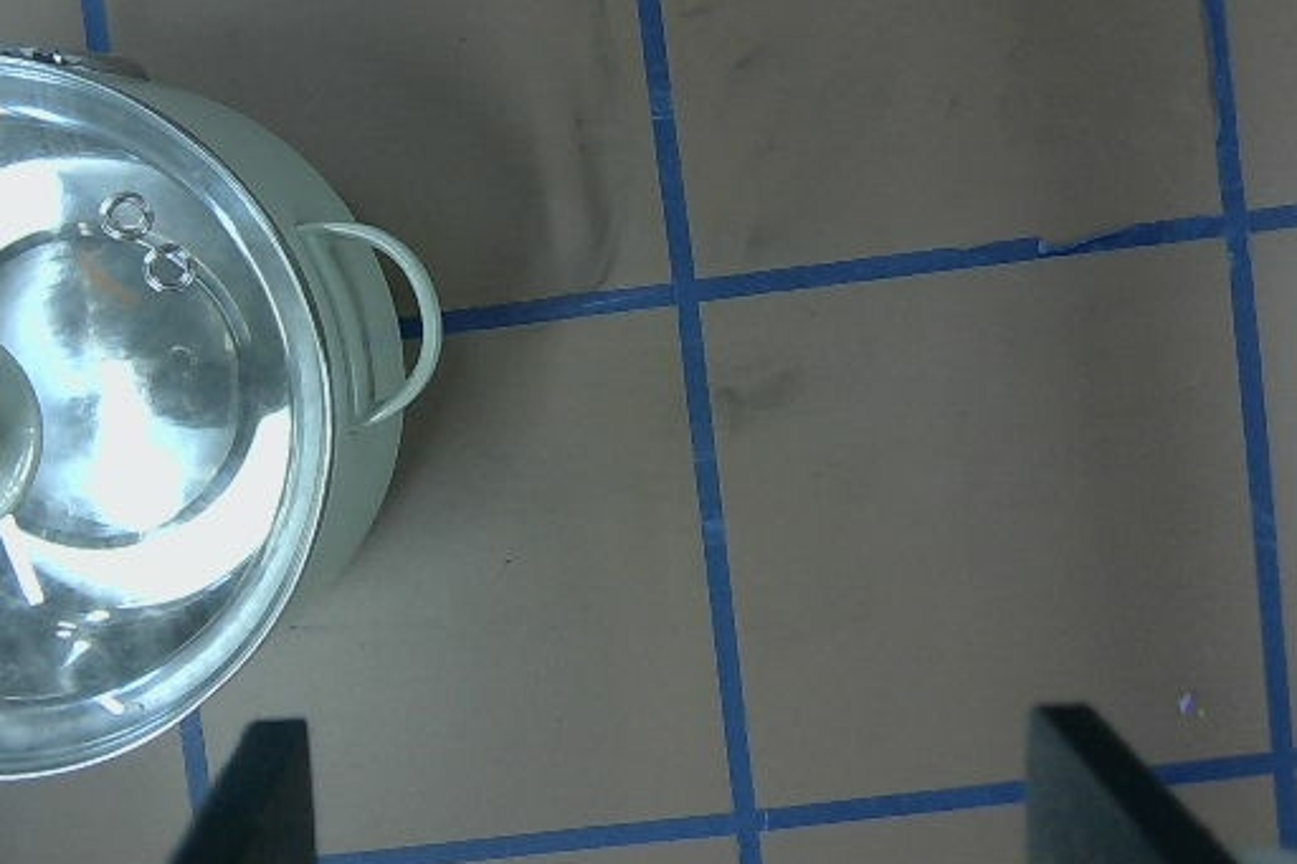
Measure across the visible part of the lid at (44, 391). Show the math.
Real span ~ 23.6 cm
Endpoints: (44, 64), (44, 771)
Span in pixels = 771 - 64 = 707 px
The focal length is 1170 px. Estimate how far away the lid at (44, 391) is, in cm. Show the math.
Distance from the camera = focal length * real span / span in pixels = 1170 * 23.6 / 707 = 39.1 cm
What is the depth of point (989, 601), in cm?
51.5
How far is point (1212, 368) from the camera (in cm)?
50.6
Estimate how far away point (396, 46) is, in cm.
50.9
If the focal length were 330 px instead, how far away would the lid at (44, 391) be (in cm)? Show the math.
Distance from the camera = focal length * real span / span in pixels = 330 * 23.6 / 707 = 11.0 cm
